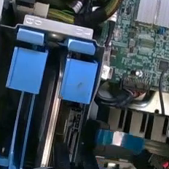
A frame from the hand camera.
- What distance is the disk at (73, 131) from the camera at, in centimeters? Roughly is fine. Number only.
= 19
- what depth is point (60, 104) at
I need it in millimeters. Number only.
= 188
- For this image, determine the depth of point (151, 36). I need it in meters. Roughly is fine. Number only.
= 0.34
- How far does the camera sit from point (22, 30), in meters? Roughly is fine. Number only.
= 0.17
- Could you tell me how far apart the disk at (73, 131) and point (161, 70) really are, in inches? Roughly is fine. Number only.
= 7
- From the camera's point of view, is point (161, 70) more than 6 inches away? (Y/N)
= Y
